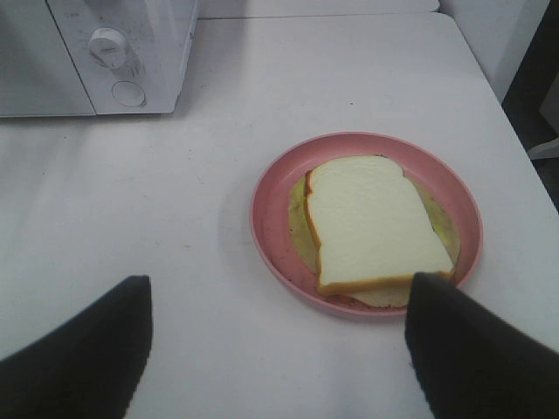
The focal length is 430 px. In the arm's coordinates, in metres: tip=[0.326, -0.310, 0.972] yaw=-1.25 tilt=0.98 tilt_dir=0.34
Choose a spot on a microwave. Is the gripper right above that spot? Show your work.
Microwave: pixel (79, 57)
Spot straight below the gripper: below the picture
Gap right in the picture ≈ -0.208 m
Gap up in the picture ≈ 0.342 m
Picture right, in the arm's axes = (cos(yaw), sin(yaw)) = (cos(-1.25), sin(-1.25)) = (0.315, -0.949)
Picture up, in the arm's axes = (-sin(yaw), cos(yaw)) = (0.949, 0.315)
Move = gap right × picture right + gap up × picture up = -0.208 × (0.315, -0.949) + 0.342 × (0.949, 0.315) = (0.259, 0.305) m
New position = tip + move = (0.326, -0.310) + (0.259, 0.305) = (0.585, -0.005) m
Distance to move = √(0.259² + 0.305²) = 0.400 m
Lined up (within 0.02 m)? 0.400 ≥ 0.02, so no
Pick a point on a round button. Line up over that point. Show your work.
Round button: pixel (128, 93)
Spot straight below the gripper: below the picture
Gap right in the picture ≈ -0.169 m
Gap up in the picture ≈ 0.339 m
Picture right, in the arm's axes = (cos(yaw), sin(yaw)) = (cos(-1.25), sin(-1.25)) = (0.315, -0.949)
Picture up, in the arm's axes = (-sin(yaw), cos(yaw)) = (0.949, 0.315)
Move = gap right × picture right + gap up × picture up = -0.169 × (0.315, -0.949) + 0.339 × (0.949, 0.315) = (0.268, 0.267) m
New position = tip + move = (0.326, -0.310) + (0.268, 0.267) = (0.594, -0.043) m
Distance to move = √(0.268² + 0.267²) = 0.378 m
Already lined up (within 0.02 m)? 0.378 ≥ 0.02, so no
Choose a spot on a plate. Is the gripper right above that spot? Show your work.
Plate: pixel (422, 166)
Spot straight below the gripper: below the picture
Gap right in the picture ≈ 0.150 m
Gap up in the picture ≈ 0.239 m
Picture right, in the arm's axes = (cos(yaw), sin(yaw)) = (cos(-1.25), sin(-1.25)) = (0.315, -0.949)
Picture up, in the arm's axes = (-sin(yaw), cos(yaw)) = (0.949, 0.315)
Move = gap right × picture right + gap up × picture up = 0.150 × (0.315, -0.949) + 0.239 × (0.949, 0.315) = (0.274, -0.067) m
New position = tip + move = (0.326, -0.310) + (0.274, -0.067) = (0.600, -0.377) m
Distance to move = √(0.274² + (-0.067)²) = 0.282 m
Lined up (within 0.02 m)? 0.282 ≥ 0.02, so no
